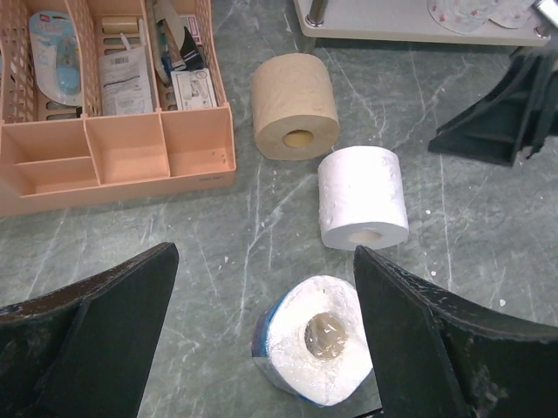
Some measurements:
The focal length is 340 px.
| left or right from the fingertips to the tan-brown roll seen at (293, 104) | right |
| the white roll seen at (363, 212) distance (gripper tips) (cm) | 24.5 |
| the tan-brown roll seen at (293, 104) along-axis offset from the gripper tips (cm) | 29.0 |
